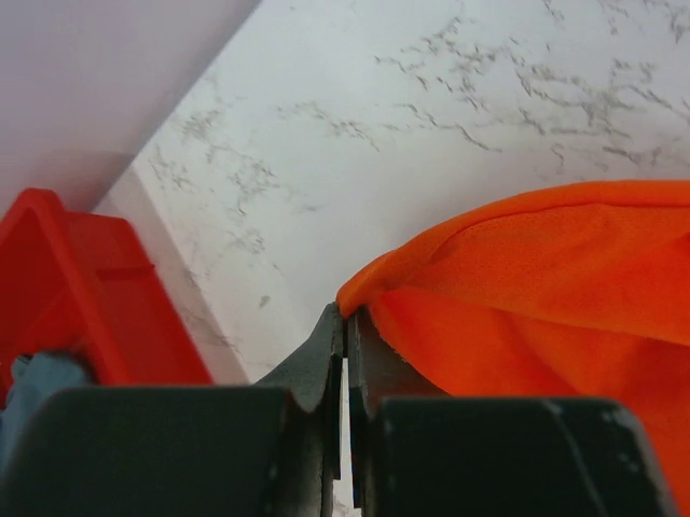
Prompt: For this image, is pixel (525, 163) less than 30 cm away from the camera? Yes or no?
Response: yes

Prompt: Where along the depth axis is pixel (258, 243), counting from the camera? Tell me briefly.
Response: Close to 31 cm.

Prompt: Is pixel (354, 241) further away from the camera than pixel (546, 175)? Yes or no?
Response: yes

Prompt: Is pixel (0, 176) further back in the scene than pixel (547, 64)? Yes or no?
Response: yes

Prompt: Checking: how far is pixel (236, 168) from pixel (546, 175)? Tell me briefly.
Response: Straight line: 21 cm.

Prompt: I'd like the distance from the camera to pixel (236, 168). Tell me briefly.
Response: Somewhere near 31 cm.

